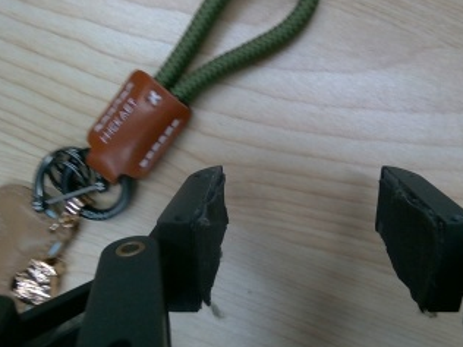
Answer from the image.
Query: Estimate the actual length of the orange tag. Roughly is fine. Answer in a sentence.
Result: I'd put the orange tag at 38 millimeters.
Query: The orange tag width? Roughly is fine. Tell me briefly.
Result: Close to 24 millimeters.
